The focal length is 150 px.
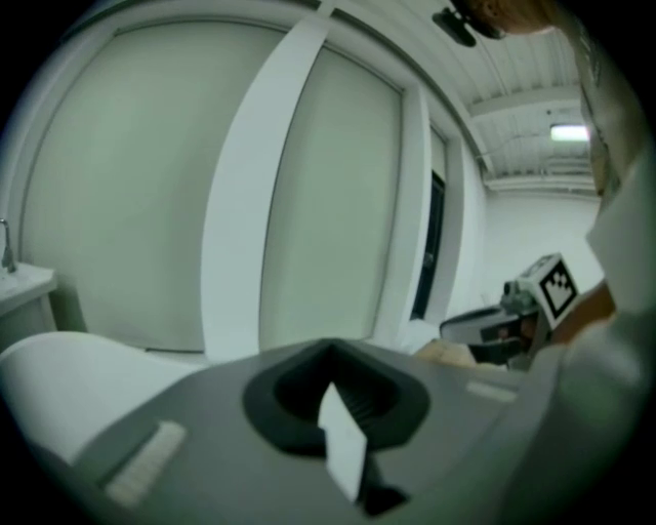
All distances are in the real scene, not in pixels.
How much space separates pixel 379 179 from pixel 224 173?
32.79 inches

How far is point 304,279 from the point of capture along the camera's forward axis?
2.440 ft

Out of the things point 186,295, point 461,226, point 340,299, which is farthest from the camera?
point 461,226

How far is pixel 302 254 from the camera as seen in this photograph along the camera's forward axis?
722 millimetres

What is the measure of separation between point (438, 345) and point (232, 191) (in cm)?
127.4

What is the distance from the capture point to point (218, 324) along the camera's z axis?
1.471ft

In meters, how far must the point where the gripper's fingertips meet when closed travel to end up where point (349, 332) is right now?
0.92

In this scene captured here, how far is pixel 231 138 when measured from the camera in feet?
1.25

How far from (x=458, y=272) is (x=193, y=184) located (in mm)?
2026

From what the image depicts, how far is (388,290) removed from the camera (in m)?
0.96

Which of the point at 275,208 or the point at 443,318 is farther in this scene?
the point at 443,318

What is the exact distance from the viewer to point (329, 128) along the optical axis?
67.7 centimetres

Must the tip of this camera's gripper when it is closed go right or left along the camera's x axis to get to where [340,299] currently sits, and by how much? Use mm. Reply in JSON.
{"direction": "right", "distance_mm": 61}

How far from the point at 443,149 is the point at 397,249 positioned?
1487mm

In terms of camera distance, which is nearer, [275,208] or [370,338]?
[275,208]

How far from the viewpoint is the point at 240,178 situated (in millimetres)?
423

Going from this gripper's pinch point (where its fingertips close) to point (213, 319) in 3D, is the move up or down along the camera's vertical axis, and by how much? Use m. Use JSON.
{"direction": "down", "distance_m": 0.142}

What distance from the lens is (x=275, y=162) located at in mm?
463

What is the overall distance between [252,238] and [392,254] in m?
0.83

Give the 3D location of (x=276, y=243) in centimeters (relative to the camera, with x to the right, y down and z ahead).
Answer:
(-23.1, -8.2, 65.8)

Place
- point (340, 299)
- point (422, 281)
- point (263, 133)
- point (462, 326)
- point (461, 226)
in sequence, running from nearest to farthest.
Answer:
point (462, 326), point (263, 133), point (340, 299), point (461, 226), point (422, 281)

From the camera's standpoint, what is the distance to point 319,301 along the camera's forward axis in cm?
79.8

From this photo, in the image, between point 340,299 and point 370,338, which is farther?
point 370,338

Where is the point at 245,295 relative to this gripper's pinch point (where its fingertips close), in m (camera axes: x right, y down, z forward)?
(-0.292, 0.062, 0.375)

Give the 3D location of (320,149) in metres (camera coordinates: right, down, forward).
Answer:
(-0.042, -0.570, 0.677)

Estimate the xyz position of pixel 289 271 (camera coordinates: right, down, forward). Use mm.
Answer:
(-182, 42, 704)

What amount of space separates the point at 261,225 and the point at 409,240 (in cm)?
81.1
